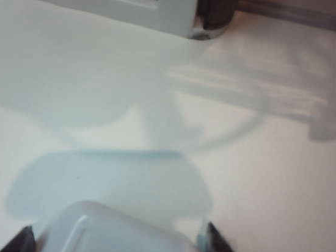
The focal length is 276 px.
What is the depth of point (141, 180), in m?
0.114
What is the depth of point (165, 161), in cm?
11.8
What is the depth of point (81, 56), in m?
0.148
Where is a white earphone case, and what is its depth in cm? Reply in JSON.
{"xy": [116, 246], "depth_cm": 8.6}
